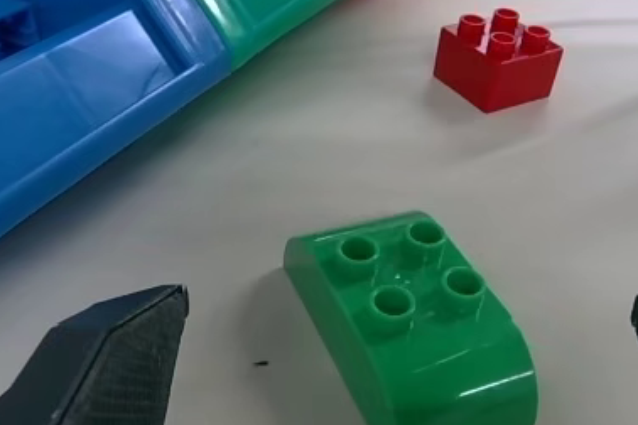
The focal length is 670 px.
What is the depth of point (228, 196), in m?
0.174
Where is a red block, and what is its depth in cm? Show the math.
Pixel: (498, 66)
Endpoints: (441, 30), (551, 89)
Size in pixels = √((551 − 441)² + (89 − 30)²) = 125 px
True size ≈ 4.2 cm
Distance from the camera = focal length × true size / size in pixels = 670 × 4.2 / 125 = 22.5 cm
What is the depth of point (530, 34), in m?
0.217
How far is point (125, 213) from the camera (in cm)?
16.5
